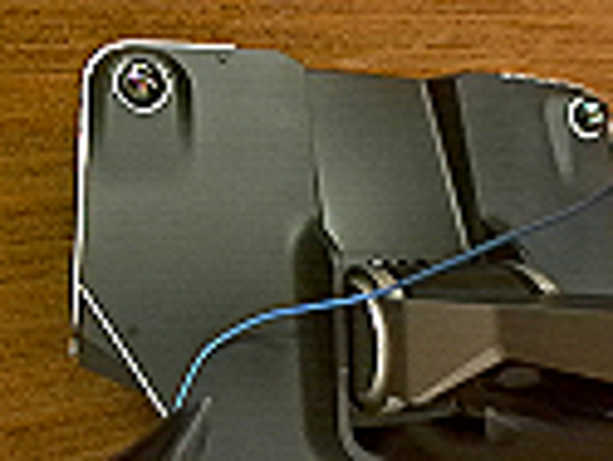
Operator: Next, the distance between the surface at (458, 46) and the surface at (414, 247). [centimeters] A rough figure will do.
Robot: about 55 centimetres
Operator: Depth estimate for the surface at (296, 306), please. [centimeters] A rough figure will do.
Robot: about 41 centimetres
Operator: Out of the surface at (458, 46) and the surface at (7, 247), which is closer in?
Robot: the surface at (7, 247)
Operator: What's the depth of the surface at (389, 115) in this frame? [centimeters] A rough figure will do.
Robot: about 56 centimetres
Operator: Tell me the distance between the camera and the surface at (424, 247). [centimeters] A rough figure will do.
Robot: about 53 centimetres
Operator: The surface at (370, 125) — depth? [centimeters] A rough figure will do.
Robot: about 55 centimetres
